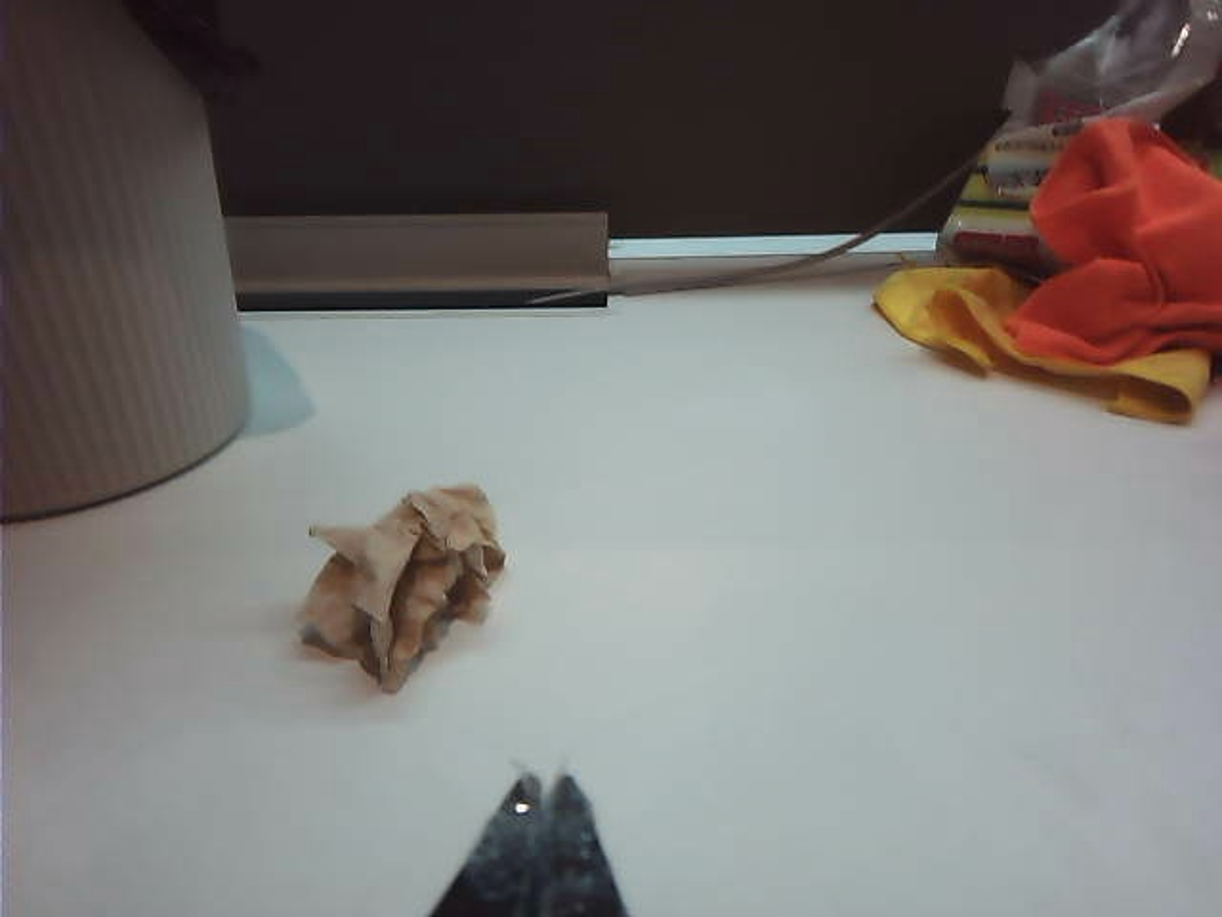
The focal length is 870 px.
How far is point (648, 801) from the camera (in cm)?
27.9
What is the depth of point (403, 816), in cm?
27.6
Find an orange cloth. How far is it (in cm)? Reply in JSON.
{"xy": [1127, 209], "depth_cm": 55.7}
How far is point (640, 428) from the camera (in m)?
0.510
